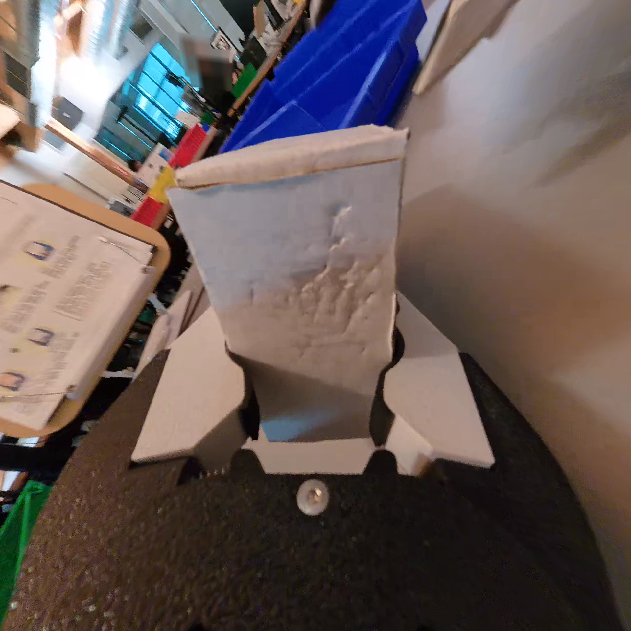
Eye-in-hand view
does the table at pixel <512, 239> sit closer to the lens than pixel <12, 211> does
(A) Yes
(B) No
(A) Yes

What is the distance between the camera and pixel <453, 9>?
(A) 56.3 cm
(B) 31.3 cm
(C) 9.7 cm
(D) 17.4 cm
(C) 9.7 cm

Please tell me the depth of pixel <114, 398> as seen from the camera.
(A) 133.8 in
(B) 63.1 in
(B) 63.1 in

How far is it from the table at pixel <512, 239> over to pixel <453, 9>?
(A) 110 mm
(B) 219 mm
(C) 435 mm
(A) 110 mm

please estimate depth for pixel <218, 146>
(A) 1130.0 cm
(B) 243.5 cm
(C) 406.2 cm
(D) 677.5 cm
(C) 406.2 cm

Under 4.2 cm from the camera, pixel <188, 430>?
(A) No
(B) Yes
(A) No

